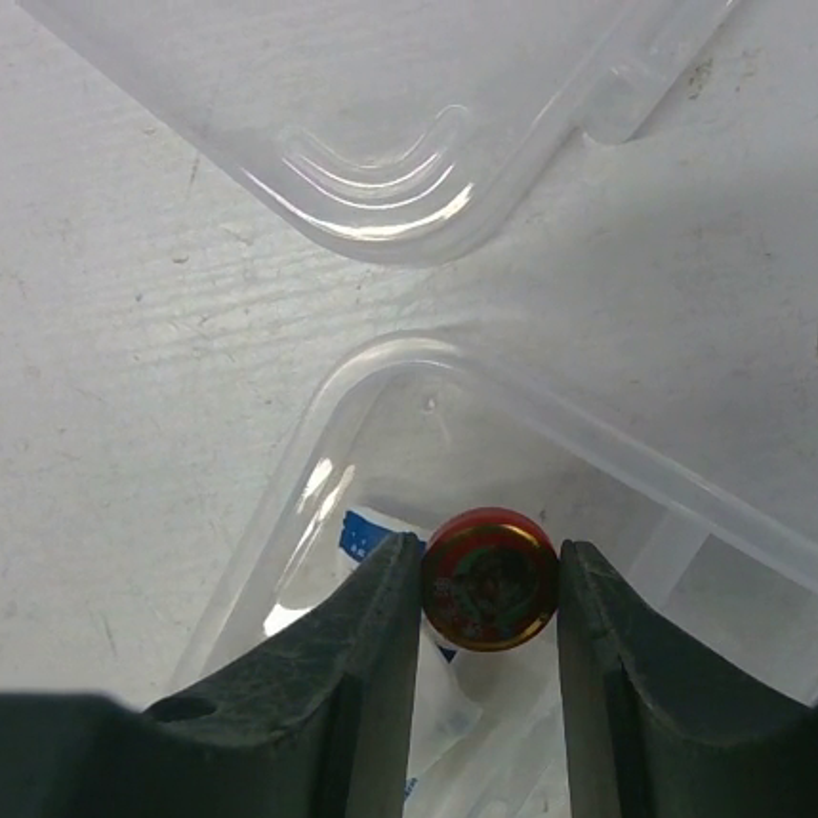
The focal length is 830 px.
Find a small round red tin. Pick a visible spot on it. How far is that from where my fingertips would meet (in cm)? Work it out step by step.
Where the fingertips would meet: at (488, 558), depth ≈ 14.9 cm
Small round red tin: at (489, 582), depth ≈ 14.4 cm
Forward = object depth − fingertip depth = 14.4 − 14.9 = -0.5 cm
Right of the fingertips ≈ 0.0 cm
Down from the fingertips ≈ 0.4 cm
Straight-line distance = √(forward² + right² + down²) = √((-0.5)² + 0.0² + 0.4²) = 0.6 cm
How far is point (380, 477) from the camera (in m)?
0.18
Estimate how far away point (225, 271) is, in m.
0.17
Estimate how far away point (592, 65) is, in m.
0.16
